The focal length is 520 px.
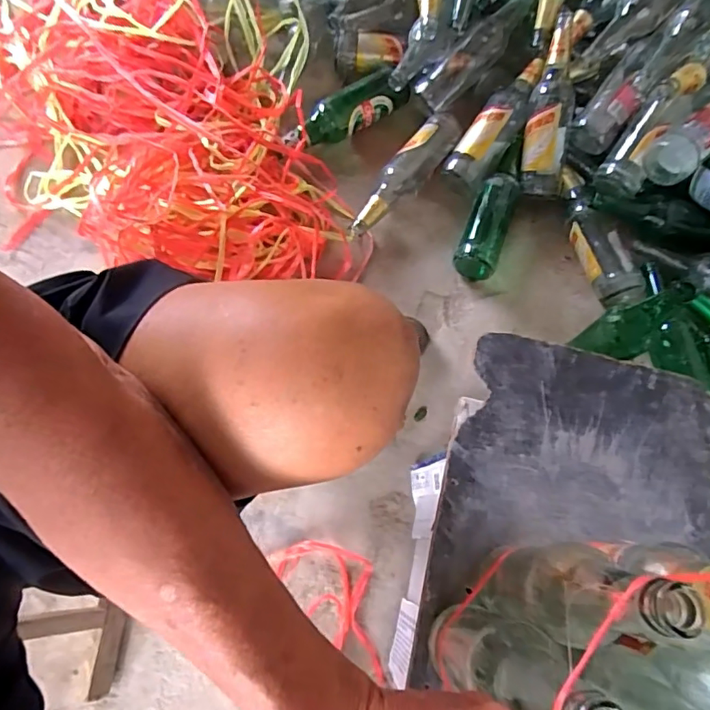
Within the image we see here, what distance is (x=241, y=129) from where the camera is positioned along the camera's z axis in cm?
81.8

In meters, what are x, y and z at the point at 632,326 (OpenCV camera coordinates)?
(0.345, -0.034, 0.647)

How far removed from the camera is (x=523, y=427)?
0.558 m

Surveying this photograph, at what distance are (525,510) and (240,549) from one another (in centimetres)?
36.1

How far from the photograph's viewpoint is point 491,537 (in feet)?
1.684

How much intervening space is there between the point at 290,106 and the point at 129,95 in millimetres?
267

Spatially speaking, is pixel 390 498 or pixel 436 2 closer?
pixel 390 498

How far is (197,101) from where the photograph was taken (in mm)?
865

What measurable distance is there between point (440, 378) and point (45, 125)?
801mm

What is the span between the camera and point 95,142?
2.880 ft

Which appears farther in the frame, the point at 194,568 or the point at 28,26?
the point at 28,26

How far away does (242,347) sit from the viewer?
25.2cm

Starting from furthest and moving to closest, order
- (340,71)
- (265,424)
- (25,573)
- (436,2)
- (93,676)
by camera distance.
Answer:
(340,71) → (436,2) → (93,676) → (25,573) → (265,424)

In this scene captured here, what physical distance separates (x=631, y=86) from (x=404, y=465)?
666mm

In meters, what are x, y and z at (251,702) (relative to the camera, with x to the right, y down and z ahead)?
(-0.048, 0.162, 0.238)

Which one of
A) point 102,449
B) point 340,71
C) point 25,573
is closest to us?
point 102,449

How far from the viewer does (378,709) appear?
0.872 ft

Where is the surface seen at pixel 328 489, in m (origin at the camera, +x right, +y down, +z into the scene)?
(-0.038, 0.194, 0.744)

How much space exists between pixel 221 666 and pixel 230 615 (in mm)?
24

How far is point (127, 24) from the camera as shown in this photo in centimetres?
87.5

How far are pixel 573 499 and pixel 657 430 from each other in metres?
0.129

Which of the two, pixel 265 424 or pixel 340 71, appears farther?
pixel 340 71

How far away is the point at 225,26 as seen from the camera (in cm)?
94.5
